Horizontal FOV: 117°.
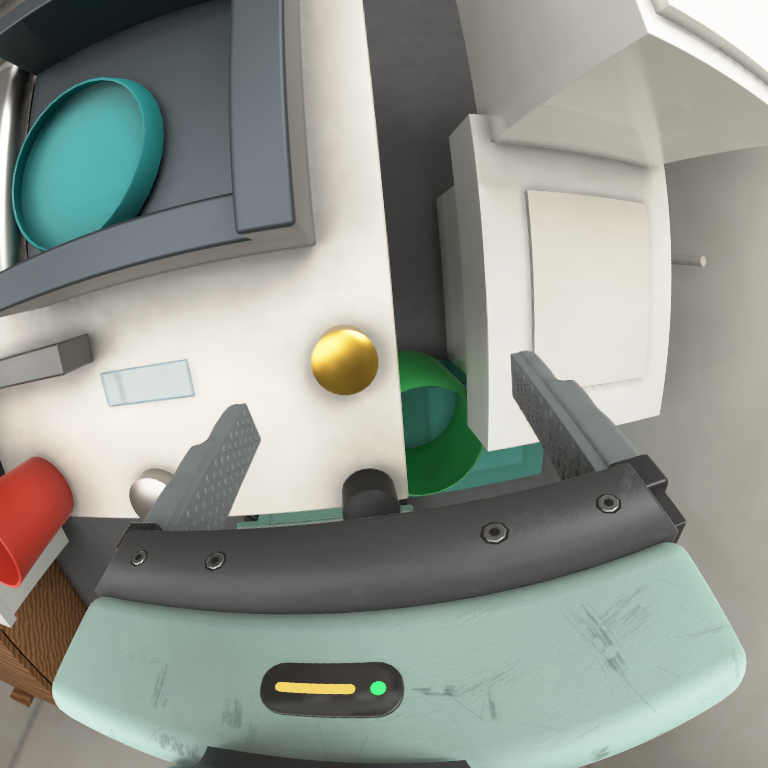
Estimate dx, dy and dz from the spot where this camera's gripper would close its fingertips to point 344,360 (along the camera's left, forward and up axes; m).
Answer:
(0.018, 0.044, 0.019)

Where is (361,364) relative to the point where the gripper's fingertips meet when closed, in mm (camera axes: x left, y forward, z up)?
(9, 45, 17)

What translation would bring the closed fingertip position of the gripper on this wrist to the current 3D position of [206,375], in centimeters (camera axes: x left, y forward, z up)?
(10.6, 5.9, 1.2)

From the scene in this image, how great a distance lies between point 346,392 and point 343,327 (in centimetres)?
3.5

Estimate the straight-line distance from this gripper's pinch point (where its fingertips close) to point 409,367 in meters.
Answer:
0.773

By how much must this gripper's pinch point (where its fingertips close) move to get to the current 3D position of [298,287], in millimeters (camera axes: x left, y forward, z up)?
(46, 51, 61)

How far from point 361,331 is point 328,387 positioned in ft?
0.117

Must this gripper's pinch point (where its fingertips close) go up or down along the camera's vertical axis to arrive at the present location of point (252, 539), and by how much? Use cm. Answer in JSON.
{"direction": "down", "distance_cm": 2.3}

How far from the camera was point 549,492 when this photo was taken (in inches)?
2.37

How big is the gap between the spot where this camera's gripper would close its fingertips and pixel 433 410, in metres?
1.015

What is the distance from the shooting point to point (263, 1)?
7.9cm

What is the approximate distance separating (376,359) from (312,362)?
3.4cm

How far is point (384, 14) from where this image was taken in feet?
2.544

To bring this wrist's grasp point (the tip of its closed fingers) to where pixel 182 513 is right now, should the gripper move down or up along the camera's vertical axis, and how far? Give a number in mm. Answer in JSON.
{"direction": "down", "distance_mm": 31}

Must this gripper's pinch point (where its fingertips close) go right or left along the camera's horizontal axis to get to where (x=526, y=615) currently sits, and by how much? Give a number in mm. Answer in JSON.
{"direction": "right", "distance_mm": 21}

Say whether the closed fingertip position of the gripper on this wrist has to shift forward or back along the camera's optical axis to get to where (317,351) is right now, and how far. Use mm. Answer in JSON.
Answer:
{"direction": "forward", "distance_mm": 42}

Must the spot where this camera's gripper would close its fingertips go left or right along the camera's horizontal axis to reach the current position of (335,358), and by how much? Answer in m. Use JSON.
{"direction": "left", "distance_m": 0.023}

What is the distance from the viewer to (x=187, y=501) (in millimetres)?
98

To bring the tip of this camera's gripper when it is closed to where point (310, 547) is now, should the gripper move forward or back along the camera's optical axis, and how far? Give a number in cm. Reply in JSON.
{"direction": "back", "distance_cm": 9.2}

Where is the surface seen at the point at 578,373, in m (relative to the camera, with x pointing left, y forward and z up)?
(-0.345, 0.607, 0.019)
